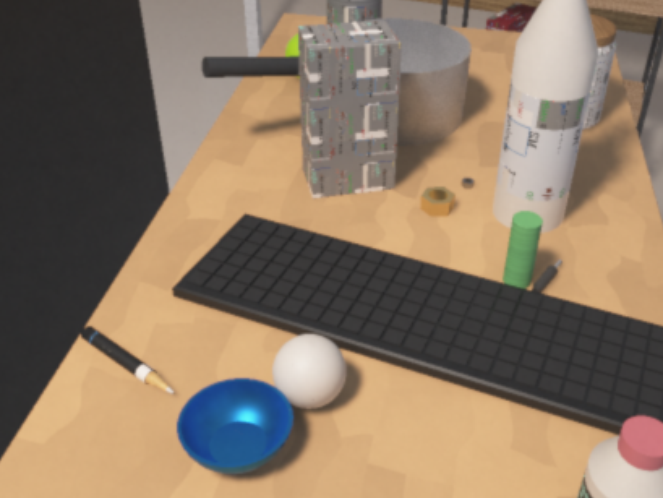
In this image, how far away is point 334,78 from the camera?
0.77 m

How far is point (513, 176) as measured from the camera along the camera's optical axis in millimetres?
770

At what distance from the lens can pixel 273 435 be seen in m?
0.58

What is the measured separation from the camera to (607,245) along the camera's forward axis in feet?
2.55

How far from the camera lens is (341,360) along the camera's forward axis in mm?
594

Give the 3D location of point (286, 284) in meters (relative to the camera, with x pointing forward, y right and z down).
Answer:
(0.706, -0.041, 0.032)

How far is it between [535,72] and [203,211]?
1.201 ft

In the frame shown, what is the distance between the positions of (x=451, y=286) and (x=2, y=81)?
62.0 centimetres

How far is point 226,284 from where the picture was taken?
2.324 ft

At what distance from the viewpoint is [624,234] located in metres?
0.79

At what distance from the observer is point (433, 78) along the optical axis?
0.89 m

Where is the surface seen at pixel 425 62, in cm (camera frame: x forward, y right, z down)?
(103.8, 12.6, -24.9)

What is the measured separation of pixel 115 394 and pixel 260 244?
0.20 m
